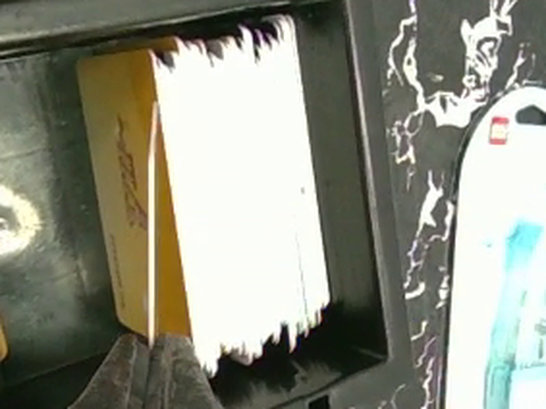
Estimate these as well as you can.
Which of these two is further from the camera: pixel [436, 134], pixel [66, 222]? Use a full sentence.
Between pixel [436, 134] and pixel [66, 222], the more distant from the lens is pixel [436, 134].
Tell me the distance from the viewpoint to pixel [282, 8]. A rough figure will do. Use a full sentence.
The range from the camera to pixel [282, 8] is 0.23 meters.
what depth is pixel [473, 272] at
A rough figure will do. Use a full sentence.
The distance from the camera to pixel [473, 272] is 0.36 meters.
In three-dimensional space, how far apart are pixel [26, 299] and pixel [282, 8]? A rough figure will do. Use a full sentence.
The actual distance between pixel [26, 299] and pixel [282, 8] is close to 0.12 meters.
